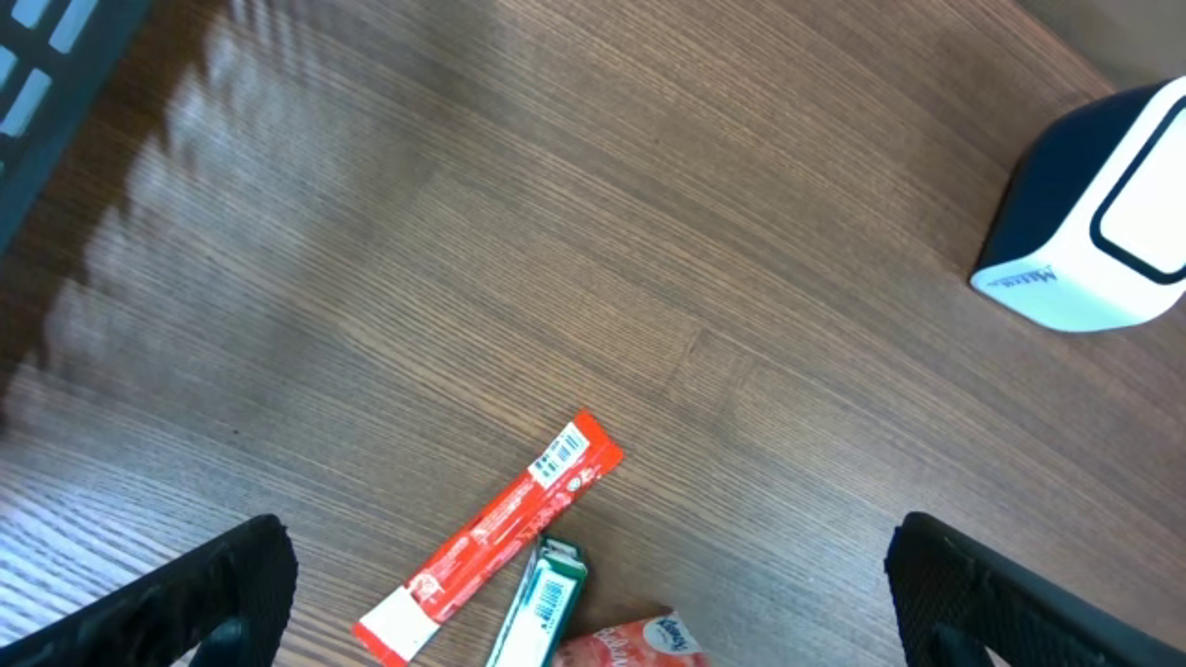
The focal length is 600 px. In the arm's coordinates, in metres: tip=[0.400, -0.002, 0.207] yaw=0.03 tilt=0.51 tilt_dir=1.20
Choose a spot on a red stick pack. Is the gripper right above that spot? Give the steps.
Red stick pack: pixel (493, 538)
Spot straight below the gripper: (500, 405)
Gap right in the image ≈ -0.003 m
Gap up in the image ≈ -0.066 m
Image right, in the arm's axes = (cos(yaw), sin(yaw)) = (cos(0.03), sin(0.03)) = (1.000, 0.030)
Image up, in the arm's axes = (-sin(yaw), cos(yaw)) = (-0.030, 1.000)
Move = gap right × image right + gap up × image up = -0.003 × (1.000, 0.030) + (-0.066) × (-0.030, 1.000) = (-0.001, -0.066) m
Target = tip + move = (0.400, -0.002) + (-0.001, -0.066) = (0.399, -0.068) m
Distance to move = √((-0.001)² + (-0.066)²) = 0.066 m
Lined up (within 0.02 m)? 0.066 ≥ 0.02, so no
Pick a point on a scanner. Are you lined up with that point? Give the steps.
Scanner: pixel (1103, 212)
Spot straight below the gripper: (500, 405)
Gap right in the image ≈ 0.300 m
Gap up in the image ≈ 0.102 m
Image right, in the arm's axes = (cos(yaw), sin(yaw)) = (cos(0.03), sin(0.03)) = (1.000, 0.030)
Image up, in the arm's axes = (-sin(yaw), cos(yaw)) = (-0.030, 1.000)
Move = gap right × image right + gap up × image up = 0.300 × (1.000, 0.030) + 0.102 × (-0.030, 1.000) = (0.297, 0.111) m
Target = tip + move = (0.400, -0.002) + (0.297, 0.111) = (0.697, 0.109) m
Distance to move = √(0.297² + 0.111²) = 0.317 m
Lined up (within 0.02 m)? 0.317 ≥ 0.02, so no
